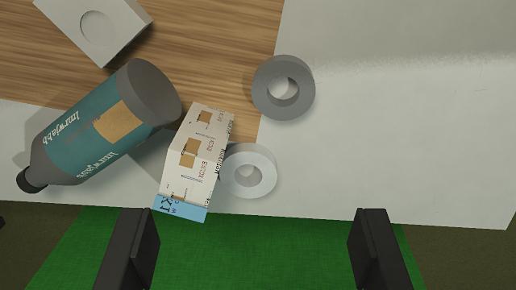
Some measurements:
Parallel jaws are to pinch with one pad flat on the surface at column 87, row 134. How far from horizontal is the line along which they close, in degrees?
77 deg
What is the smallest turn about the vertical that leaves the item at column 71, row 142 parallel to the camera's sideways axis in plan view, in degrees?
35 deg
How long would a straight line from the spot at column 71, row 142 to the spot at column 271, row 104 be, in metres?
0.193 m
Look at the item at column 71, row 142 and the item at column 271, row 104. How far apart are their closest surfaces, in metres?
0.072 m
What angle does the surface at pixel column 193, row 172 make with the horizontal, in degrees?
0 deg
